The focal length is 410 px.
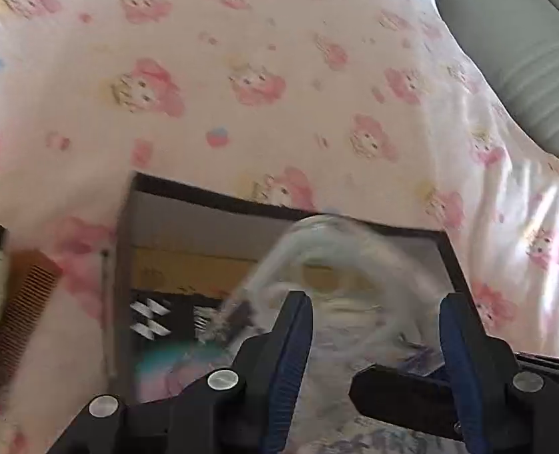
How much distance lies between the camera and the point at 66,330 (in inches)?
10.22

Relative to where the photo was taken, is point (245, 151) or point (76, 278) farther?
point (245, 151)

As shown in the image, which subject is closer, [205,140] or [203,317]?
[203,317]

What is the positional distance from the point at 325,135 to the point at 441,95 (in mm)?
301

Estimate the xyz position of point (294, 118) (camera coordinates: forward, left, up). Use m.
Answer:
(0.497, -0.016, 0.134)

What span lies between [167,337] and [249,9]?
52.6 centimetres

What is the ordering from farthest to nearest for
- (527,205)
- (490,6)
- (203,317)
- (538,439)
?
(490,6), (527,205), (203,317), (538,439)

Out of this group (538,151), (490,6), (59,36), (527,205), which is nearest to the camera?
(59,36)

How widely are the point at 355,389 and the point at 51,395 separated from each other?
0.219 m

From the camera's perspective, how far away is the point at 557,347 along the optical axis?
434 mm

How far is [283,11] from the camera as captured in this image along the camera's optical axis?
63.0 cm

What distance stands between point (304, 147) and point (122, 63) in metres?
0.234

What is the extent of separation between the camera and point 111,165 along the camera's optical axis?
0.335 m

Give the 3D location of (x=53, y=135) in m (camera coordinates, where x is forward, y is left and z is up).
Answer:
(0.314, 0.203, 0.073)

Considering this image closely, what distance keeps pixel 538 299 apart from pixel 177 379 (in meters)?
0.474

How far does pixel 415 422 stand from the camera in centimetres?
11.1

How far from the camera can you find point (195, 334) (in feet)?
0.889

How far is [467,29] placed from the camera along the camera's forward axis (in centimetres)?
101.2

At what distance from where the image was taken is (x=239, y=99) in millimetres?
469

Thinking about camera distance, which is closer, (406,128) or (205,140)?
(205,140)

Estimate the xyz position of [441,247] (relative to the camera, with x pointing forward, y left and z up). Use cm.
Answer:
(37.6, -15.7, -2.1)

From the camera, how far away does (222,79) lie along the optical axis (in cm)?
47.1

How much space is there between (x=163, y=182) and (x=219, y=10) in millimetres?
413
